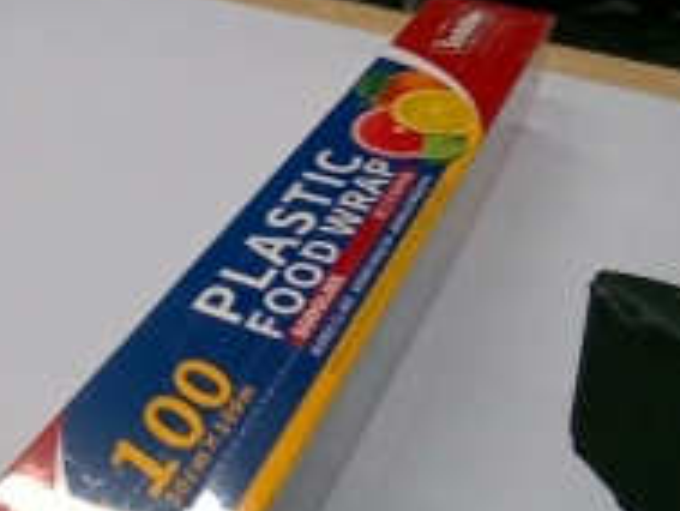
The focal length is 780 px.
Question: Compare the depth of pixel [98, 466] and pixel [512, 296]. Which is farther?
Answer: pixel [512, 296]

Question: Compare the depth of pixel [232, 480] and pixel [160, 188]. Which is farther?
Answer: pixel [160, 188]

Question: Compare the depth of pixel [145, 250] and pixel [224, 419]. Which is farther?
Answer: pixel [145, 250]

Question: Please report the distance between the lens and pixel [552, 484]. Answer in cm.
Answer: around 24.3 cm

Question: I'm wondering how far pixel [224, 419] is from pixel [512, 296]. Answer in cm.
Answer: around 15.5 cm

